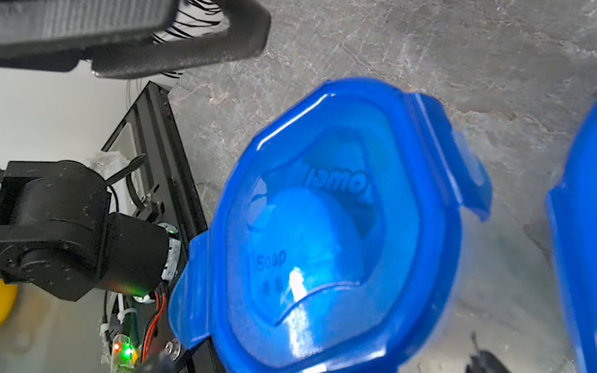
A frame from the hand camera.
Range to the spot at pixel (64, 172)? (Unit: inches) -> I'd estimate 13.8 inches.
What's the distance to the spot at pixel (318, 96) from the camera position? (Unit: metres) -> Somewhere near 0.134 metres.
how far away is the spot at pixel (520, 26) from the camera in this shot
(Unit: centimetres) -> I'd estimate 25.0 centimetres.
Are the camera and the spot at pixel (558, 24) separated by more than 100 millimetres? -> Yep
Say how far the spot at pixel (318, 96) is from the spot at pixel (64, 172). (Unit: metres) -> That's roughly 0.289 metres.
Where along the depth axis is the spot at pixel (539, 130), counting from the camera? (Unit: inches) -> Estimated at 8.9 inches.
